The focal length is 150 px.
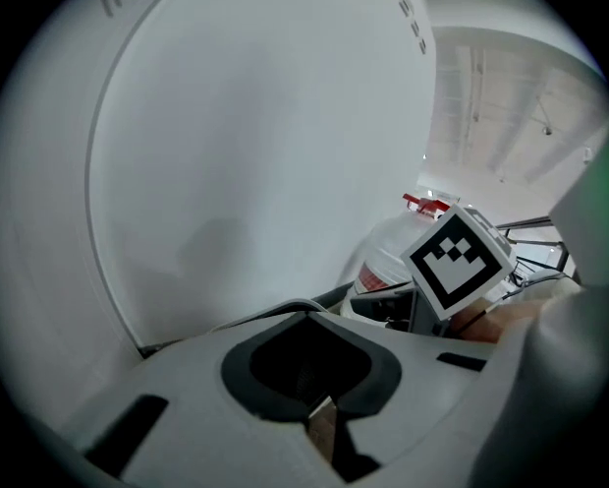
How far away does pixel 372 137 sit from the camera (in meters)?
0.326

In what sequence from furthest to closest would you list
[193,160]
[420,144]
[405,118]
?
[420,144] > [405,118] > [193,160]

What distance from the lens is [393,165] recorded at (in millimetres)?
465

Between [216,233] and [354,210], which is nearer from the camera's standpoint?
[216,233]

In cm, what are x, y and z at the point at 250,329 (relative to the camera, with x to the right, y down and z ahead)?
(-3.2, 5.1, 7.9)

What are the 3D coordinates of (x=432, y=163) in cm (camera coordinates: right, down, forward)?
(439.2, -271.1, 375.8)

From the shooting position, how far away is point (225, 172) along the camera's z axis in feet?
0.559

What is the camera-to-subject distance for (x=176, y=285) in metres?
0.183

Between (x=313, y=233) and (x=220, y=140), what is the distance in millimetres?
255

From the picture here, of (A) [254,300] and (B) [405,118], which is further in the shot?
(B) [405,118]

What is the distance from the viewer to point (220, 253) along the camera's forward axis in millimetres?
215

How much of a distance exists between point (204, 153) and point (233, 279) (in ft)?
0.677

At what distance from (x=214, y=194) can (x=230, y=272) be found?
0.439 ft

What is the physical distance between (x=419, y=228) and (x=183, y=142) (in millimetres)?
520

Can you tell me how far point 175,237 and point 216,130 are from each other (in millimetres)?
148

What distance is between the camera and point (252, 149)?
0.585 feet

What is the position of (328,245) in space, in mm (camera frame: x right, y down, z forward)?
(66, 4, 403)

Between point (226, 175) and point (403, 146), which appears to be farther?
point (403, 146)

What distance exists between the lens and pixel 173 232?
0.156 metres

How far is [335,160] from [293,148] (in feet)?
0.361

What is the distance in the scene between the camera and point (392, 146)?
1.337 feet

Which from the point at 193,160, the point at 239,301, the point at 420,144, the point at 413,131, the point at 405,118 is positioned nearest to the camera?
the point at 193,160

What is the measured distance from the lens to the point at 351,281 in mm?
655
